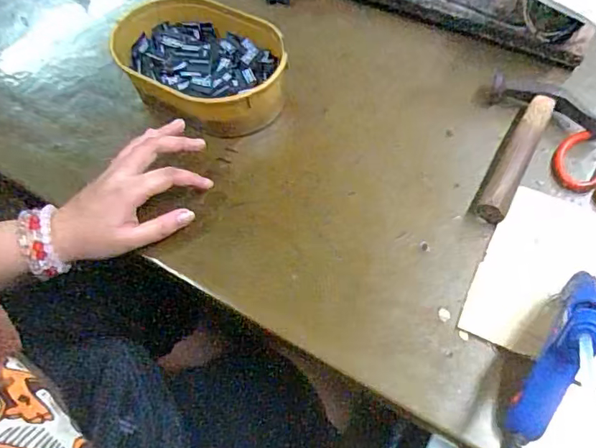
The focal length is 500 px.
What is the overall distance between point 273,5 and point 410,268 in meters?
0.398

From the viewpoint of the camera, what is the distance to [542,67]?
1.773 feet

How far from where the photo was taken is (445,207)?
0.464 metres

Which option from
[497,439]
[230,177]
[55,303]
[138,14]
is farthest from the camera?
[138,14]

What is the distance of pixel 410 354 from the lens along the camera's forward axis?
394 millimetres

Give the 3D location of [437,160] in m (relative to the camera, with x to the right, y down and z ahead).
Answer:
(0.141, -0.064, 0.494)

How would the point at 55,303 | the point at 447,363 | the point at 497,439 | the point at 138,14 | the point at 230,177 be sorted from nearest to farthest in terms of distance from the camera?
the point at 497,439, the point at 447,363, the point at 55,303, the point at 230,177, the point at 138,14

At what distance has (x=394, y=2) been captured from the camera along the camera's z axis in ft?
1.966

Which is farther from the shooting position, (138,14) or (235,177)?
(138,14)

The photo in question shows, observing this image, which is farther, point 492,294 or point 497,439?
point 492,294

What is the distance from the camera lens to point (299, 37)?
0.611m

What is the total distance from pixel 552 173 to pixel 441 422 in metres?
0.262

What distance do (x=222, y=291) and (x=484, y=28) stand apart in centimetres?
41.3

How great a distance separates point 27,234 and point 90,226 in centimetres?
4.8

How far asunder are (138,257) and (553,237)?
0.371 metres

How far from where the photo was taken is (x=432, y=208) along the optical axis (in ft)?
1.529

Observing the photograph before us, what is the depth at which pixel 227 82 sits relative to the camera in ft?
1.741

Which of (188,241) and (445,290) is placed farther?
(188,241)

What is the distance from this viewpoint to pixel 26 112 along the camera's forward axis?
576mm

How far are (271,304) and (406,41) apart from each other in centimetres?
35.4

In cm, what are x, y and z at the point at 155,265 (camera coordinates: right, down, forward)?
(-12.6, 3.7, 45.6)

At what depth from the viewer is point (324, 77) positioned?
563 mm

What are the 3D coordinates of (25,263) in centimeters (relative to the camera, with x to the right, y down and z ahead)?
(-22.7, 3.3, 43.5)
